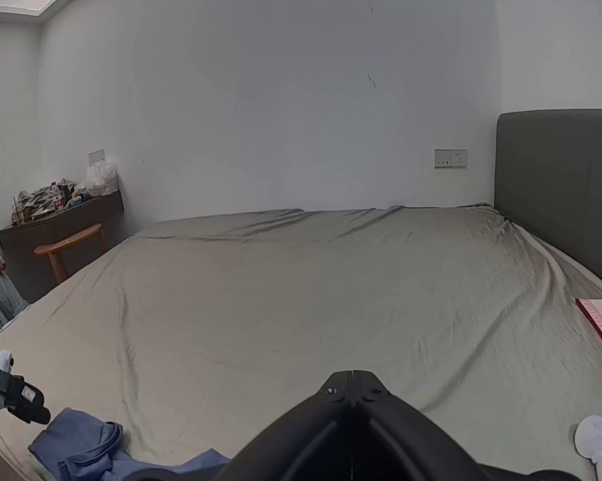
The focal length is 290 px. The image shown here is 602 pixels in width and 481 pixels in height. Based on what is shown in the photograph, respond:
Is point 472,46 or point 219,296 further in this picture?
point 472,46

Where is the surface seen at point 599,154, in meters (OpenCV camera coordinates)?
(0.809, -0.259, 0.490)

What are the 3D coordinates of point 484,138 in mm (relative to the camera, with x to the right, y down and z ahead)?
(909, -537, 1222)

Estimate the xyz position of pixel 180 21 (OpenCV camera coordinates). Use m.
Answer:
(-0.745, -1.238, 1.297)

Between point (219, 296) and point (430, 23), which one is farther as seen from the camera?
point (430, 23)

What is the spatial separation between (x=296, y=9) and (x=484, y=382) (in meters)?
1.66

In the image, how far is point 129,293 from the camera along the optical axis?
86.0 centimetres

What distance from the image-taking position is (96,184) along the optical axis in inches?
61.66

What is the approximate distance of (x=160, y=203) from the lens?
1.70 metres

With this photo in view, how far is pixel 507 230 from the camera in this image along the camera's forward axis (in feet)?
3.23

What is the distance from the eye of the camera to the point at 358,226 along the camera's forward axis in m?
1.19

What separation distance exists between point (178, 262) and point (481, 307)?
1.00 meters

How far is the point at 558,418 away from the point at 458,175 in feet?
4.24

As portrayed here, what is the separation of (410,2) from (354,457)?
1.67m

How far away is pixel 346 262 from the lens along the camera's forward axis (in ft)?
2.92

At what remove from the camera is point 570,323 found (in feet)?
1.42

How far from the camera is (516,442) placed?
262 mm

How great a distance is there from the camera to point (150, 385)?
1.579ft

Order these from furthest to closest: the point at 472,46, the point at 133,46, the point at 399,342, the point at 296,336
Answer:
the point at 133,46
the point at 472,46
the point at 296,336
the point at 399,342

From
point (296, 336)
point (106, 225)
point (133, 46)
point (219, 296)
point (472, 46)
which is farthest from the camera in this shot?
point (106, 225)

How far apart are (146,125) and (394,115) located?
141.7cm

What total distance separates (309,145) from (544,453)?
145.1cm
